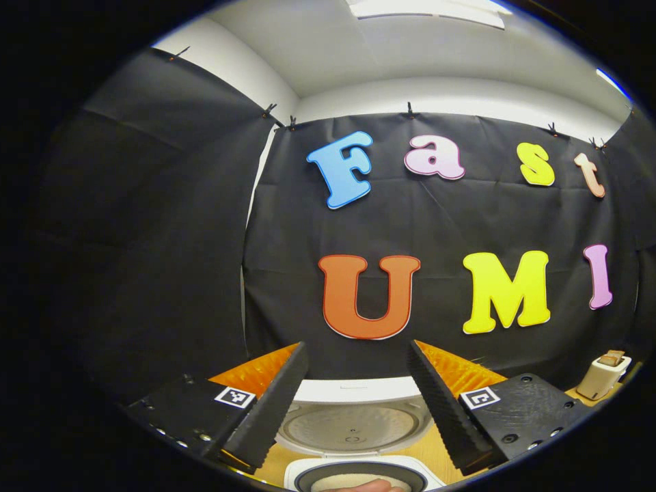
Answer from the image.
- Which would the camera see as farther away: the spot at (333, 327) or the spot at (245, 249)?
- The spot at (245, 249)
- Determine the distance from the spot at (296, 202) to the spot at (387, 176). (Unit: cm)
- 33.9 centimetres
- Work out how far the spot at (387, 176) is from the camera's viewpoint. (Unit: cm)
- 70.2 centimetres
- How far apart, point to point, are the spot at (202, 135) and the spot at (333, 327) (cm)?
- 84.3 centimetres
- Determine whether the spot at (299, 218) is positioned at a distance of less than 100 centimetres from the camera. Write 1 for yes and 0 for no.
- 1
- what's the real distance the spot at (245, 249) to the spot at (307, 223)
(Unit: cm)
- 25.2 centimetres
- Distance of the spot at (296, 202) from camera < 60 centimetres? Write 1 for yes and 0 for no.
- 0
